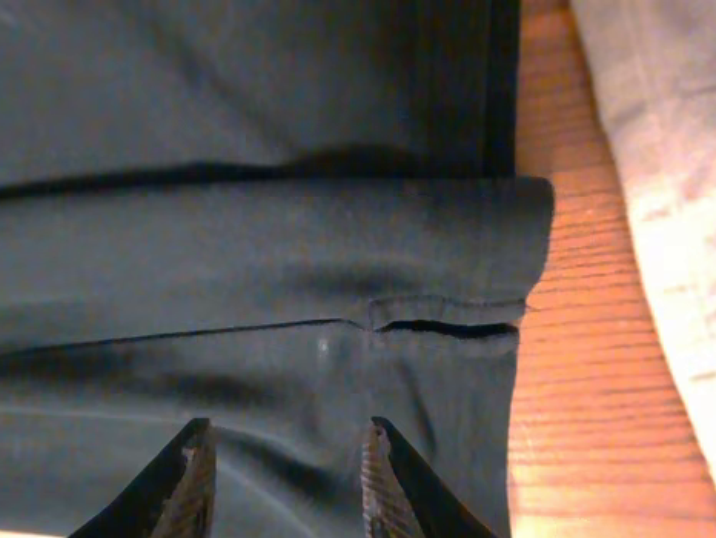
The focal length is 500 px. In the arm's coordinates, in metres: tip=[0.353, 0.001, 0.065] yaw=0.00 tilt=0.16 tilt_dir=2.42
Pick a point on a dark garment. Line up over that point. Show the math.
Dark garment: pixel (269, 285)
Going straight down, the gripper lands at: (318, 313)
Error right in the image ≈ -0.015 m
Error up in the image ≈ 0.009 m
Image right, in the arm's axes = (cos(yaw), sin(yaw)) = (cos(0.00), sin(0.00)) = (1.000, 0.000)
Image up, in the arm's axes = (-sin(yaw), cos(yaw)) = (0.000, 1.000)
Move = error right * image right + error up * image up = -0.015 * (1.000, 0.000) + 0.009 * (0.000, 1.000) = (-0.015, 0.009) m
New position = tip + move = (0.353, 0.001) + (-0.015, 0.009) = (0.338, 0.010) m
Length of the move = sqrt((-0.015)^2 + 0.009^2) = 0.017 m
Lined up before moving (within 0.02 m)? 0.017 < 0.02, so yes
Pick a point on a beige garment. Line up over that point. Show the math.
Beige garment: pixel (686, 54)
Going straight down, the gripper lands at: (318, 313)
Error right in the image ≈ 0.089 m
Error up in the image ≈ 0.076 m
Image right, in the arm's axes = (cos(yaw), sin(yaw)) = (cos(0.00), sin(0.00)) = (1.000, 0.000)
Image up, in the arm's axes = (-sin(yaw), cos(yaw)) = (0.000, 1.000)
Move = error right * image right + error up * image up = 0.089 * (1.000, 0.000) + 0.076 * (0.000, 1.000) = (0.089, 0.076) m
New position = tip + move = (0.353, 0.001) + (0.089, 0.076) = (0.442, 0.077) m
Length of the move = sqrt(0.089^2 + 0.076^2) = 0.117 m
Lined up before moving (within 0.02 m)? 0.117 >= 0.02, so no
